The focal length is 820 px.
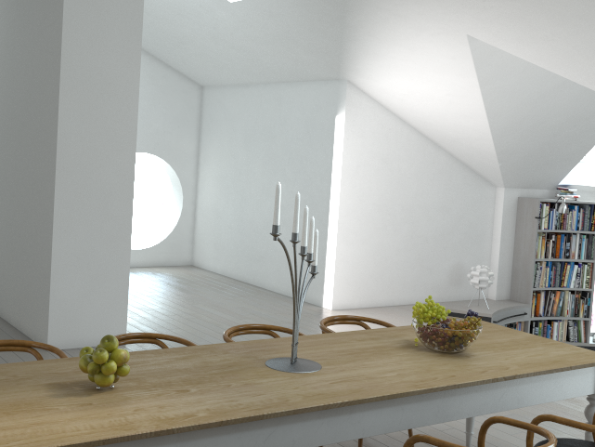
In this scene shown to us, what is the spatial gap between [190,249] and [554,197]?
517 cm

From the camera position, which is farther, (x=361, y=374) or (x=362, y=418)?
(x=361, y=374)

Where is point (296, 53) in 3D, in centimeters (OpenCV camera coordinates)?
(-1, -188, 903)

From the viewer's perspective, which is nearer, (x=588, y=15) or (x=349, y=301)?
(x=588, y=15)

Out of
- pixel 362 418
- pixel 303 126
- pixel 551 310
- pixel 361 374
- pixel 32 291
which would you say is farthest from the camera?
pixel 551 310

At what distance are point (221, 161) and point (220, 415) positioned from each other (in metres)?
8.56

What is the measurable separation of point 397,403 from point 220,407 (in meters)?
0.84

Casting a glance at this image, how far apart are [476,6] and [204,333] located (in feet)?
12.6

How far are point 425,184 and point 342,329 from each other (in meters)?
2.50

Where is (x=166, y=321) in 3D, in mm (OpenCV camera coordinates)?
(-1316, 978, 8277)

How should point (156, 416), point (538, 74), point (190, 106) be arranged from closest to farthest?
point (156, 416), point (538, 74), point (190, 106)

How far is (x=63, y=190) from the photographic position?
6770mm

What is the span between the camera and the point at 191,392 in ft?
10.9

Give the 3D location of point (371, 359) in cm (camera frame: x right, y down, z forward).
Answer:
(36, 67, 407)

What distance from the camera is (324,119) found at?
953cm

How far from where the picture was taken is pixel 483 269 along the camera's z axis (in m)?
10.1

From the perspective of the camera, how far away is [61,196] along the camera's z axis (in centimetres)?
676

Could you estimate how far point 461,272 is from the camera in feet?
34.8

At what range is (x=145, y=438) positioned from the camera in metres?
2.85

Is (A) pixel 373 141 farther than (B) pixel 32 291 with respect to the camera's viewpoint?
Yes

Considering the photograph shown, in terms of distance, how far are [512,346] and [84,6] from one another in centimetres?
437

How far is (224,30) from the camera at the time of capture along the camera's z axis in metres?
9.25

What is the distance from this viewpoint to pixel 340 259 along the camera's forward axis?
9.42m
